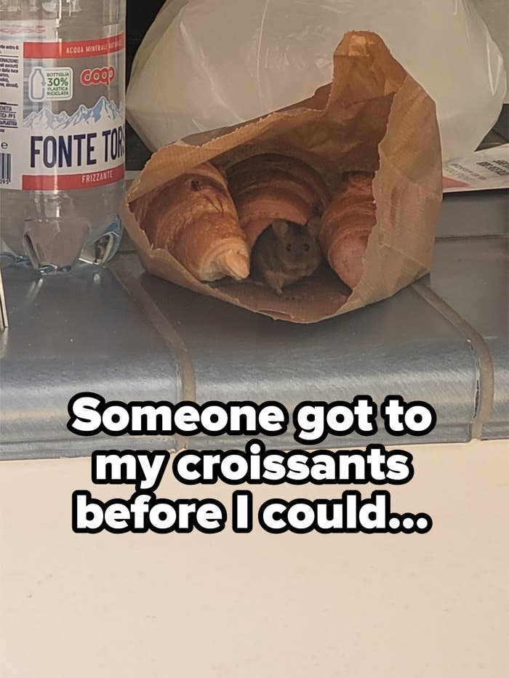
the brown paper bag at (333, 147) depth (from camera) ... 122.9 centimeters
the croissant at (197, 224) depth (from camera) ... 114.3 centimeters
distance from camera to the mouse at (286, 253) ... 118.8 centimeters
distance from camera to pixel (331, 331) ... 112.4 centimeters
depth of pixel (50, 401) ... 105.3 centimeters
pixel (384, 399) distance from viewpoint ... 107.7 centimeters
